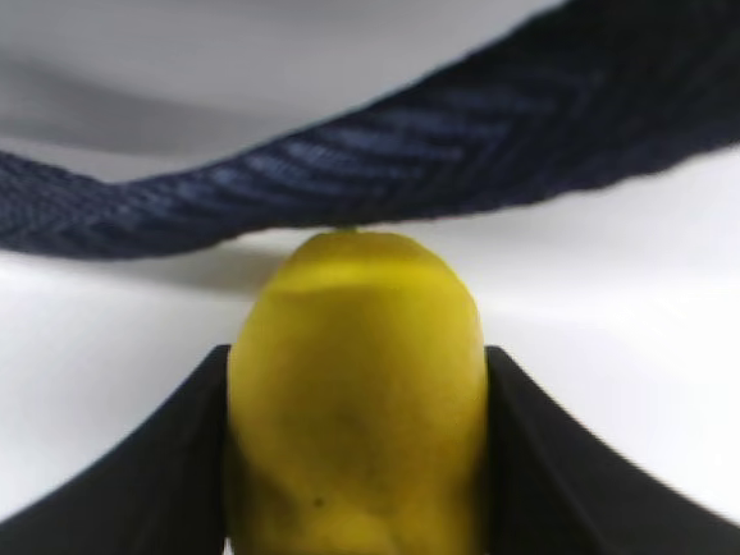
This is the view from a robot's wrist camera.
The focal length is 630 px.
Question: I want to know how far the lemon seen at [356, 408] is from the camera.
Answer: Roughly 9 cm.

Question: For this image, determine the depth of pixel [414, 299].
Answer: It's roughly 10 cm from the lens.

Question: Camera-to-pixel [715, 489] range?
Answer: 16 cm from the camera.

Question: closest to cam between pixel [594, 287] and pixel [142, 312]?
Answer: That's pixel [142, 312].

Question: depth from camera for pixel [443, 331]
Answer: 10 cm from the camera.

